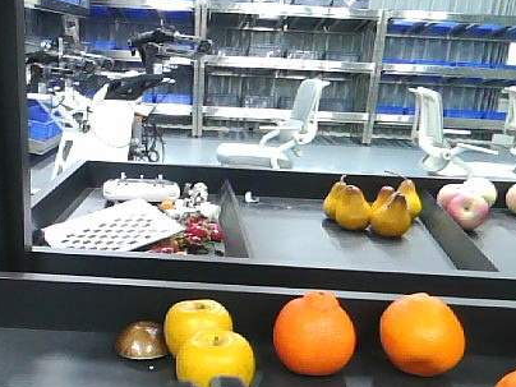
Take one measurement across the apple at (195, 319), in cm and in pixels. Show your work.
True size ≈ 7.9 cm
Opposite edges: (163, 334), (224, 307)
Size in the image = √((224 − 163)² + (334 − 307)²) = 67 px
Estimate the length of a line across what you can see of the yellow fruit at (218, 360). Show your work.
True size ≈ 8.5 cm
Opposite edges: (177, 378), (251, 346)
Size in the image = √((251 − 177)² + (378 − 346)²) = 81 px
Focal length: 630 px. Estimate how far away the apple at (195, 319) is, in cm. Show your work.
Distance = focal length × true size / size in the image = 630 × 7.9 / 67 = 74.3 cm
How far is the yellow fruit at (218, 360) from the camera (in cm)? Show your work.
Distance = focal length × true size / size in the image = 630 × 8.5 / 81 = 66.1 cm
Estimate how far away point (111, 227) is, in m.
1.158
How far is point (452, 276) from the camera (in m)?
0.901
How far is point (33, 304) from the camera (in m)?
0.820
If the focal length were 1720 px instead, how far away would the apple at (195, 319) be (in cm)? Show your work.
Distance = focal length × true size / size in the image = 1720 × 7.9 / 67 = 202.8 cm
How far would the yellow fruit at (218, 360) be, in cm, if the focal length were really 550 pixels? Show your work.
Distance = focal length × true size / size in the image = 550 × 8.5 / 81 = 57.7 cm
